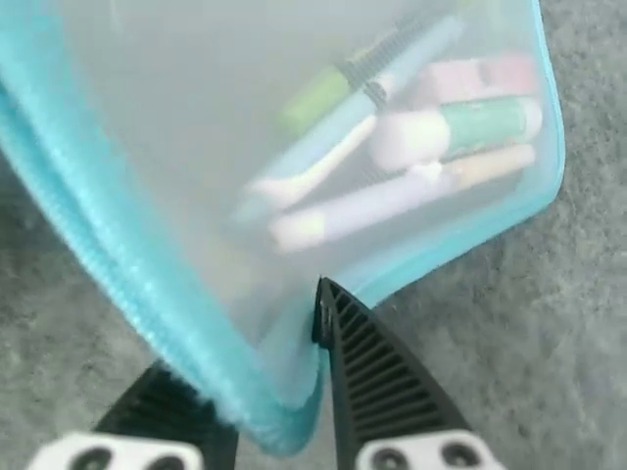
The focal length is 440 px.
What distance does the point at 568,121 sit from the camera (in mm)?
207

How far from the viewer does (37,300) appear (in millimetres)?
167

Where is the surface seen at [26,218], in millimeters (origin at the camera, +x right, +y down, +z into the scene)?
(-111, -6, 167)

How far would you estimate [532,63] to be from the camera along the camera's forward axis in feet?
0.654

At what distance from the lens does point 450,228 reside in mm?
181

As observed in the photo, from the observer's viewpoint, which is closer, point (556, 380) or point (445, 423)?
point (445, 423)

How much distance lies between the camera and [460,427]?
0.083 metres

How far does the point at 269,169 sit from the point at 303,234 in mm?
25

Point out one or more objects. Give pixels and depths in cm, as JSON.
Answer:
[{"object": "pouch", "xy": [177, 109], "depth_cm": 14.2}]

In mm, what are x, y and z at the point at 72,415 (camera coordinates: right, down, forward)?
(-96, 69, 170)

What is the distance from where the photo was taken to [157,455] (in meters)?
0.074

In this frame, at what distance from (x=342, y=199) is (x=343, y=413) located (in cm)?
8.8

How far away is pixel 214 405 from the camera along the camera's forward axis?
0.301ft

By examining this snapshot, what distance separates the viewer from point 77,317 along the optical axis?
17.0cm

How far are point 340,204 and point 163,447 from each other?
0.105m

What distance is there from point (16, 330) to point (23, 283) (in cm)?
1.8

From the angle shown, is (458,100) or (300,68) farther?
(458,100)

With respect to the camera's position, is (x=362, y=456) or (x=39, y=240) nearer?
(x=362, y=456)
